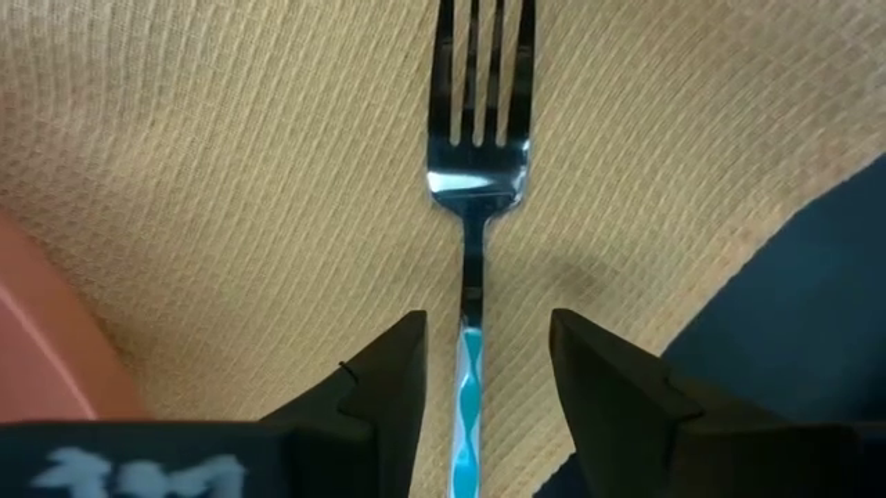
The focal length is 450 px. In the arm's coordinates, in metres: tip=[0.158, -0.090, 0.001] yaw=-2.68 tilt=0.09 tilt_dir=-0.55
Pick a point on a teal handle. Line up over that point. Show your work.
Teal handle: at (467, 401)
Spot straight below the gripper: (487, 320)
Error right in the image ≈ -0.005 m
Error up in the image ≈ -0.023 m
Image right, in the arm's axes = (cos(yaw), sin(yaw)) = (cos(-2.68), sin(-2.68)) = (-0.895, -0.445)
Image up, in the arm's axes = (-sin(yaw), cos(yaw)) = (0.445, -0.895)
Move = error right * image right + error up * image up = -0.005 * (-0.895, -0.445) + (-0.023) * (0.445, -0.895) = (-0.006, 0.023) m
Target = tip + move = (0.158, -0.090) + (-0.006, 0.023) = (0.152, -0.067) m
Distance to move = sqrt((-0.006)^2 + 0.023^2) = 0.024 m
Lined up before moving (within 0.02 m)? 0.024 >= 0.02, so no
